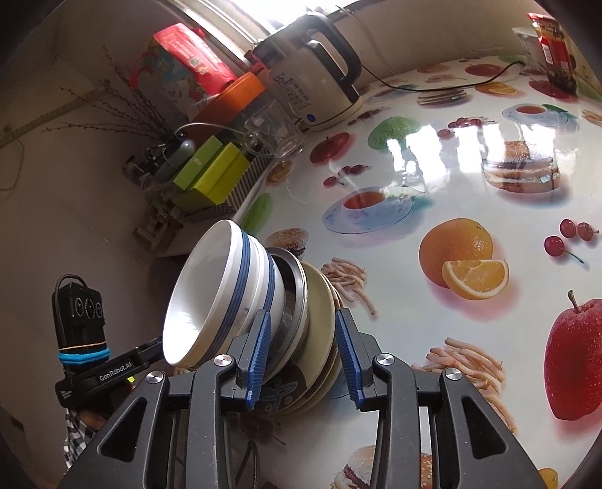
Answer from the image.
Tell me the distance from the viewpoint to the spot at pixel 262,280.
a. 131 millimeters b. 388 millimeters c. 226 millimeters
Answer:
a.
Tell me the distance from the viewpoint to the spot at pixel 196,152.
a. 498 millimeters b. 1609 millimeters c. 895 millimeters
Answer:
a.
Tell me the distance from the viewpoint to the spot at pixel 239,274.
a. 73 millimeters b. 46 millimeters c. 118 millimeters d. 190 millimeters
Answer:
c.
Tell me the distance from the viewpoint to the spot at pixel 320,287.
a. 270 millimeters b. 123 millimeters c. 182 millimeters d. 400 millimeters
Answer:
c.
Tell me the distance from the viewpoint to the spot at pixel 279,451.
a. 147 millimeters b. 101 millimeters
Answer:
a.
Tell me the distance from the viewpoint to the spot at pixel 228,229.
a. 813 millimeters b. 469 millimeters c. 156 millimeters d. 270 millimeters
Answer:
c.
